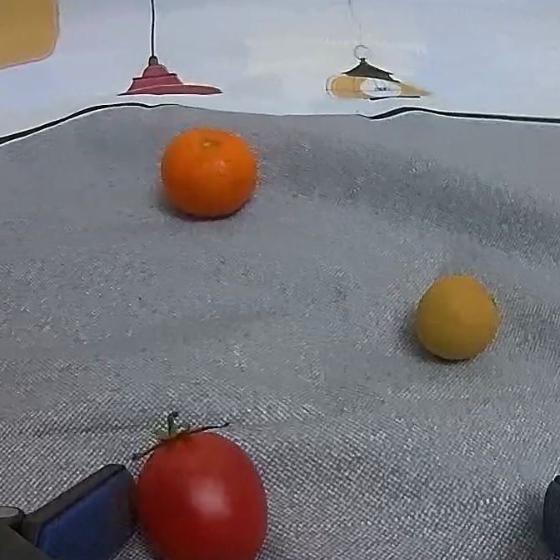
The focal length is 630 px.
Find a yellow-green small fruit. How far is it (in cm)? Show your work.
Pixel: (456, 325)
Endpoints: (425, 349), (485, 289)
Apparent size = √((485 - 425)² + (349 - 289)²) = 85 px
Physical size ≈ 2.7 cm
Depth = focal length × physical size / apparent size = 630 × 2.7 / 85 = 20.0 cm
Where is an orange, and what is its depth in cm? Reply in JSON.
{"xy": [211, 167], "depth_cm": 23.0}
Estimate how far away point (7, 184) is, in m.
0.256
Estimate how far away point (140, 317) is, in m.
0.194
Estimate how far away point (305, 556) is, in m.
0.135
